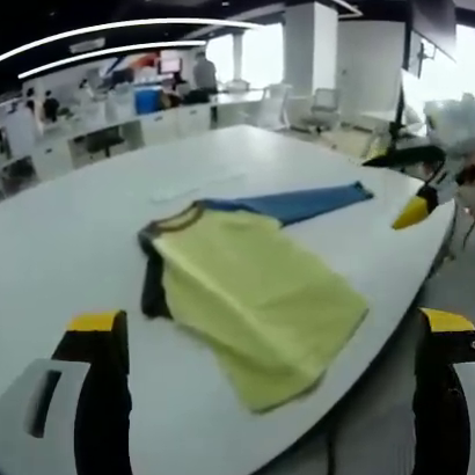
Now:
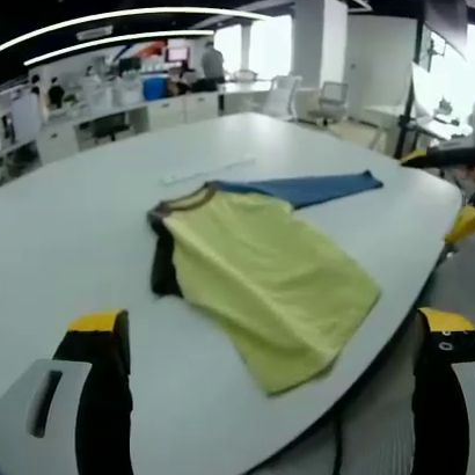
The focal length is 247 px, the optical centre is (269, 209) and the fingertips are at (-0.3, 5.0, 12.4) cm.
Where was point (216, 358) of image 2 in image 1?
[203, 378]
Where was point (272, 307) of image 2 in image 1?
[258, 327]
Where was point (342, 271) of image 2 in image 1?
[328, 289]
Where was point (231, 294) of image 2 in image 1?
[217, 316]
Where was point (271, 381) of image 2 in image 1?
[256, 399]
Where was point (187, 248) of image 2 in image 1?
[175, 270]
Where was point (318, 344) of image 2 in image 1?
[302, 363]
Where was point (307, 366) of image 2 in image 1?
[292, 385]
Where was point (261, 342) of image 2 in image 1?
[246, 362]
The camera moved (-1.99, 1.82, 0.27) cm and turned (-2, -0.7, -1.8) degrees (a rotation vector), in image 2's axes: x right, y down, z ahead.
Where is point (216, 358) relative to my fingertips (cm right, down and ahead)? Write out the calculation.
Match in image 1: (203, 378)
Lens distortion: too large to triangulate
Depth ~ 24.0 cm
Right of the camera ~ -6.1 cm
Down from the camera ~ 17.1 cm
From the fingertips = (right, down, depth) - fingertips = (-6.1, 17.1, 24.0) - (-0.3, 5.0, 12.4) = (-5.8, 12.1, 11.6) cm
Would closing now pinch that exact spot? no
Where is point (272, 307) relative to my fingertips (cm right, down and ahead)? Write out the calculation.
Match in image 1: (258, 327)
Lens distortion: too large to triangulate
Depth ~ 28.3 cm
Right of the camera ~ 0.4 cm
Down from the camera ~ 11.9 cm
From the fingertips = (right, down, depth) - fingertips = (0.4, 11.9, 28.3) - (-0.3, 5.0, 12.4) = (0.7, 6.9, 15.9) cm
Would closing now pinch that exact spot? no
